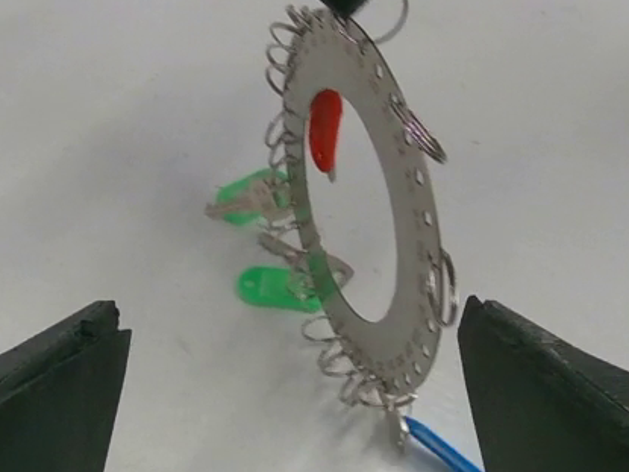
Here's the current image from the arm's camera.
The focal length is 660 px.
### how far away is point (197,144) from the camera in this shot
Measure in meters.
0.376

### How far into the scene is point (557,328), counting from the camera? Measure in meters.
0.325

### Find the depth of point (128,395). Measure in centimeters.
28.7

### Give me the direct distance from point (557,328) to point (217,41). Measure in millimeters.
273

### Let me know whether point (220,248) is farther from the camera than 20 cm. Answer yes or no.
yes

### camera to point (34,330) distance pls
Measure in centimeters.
30.0

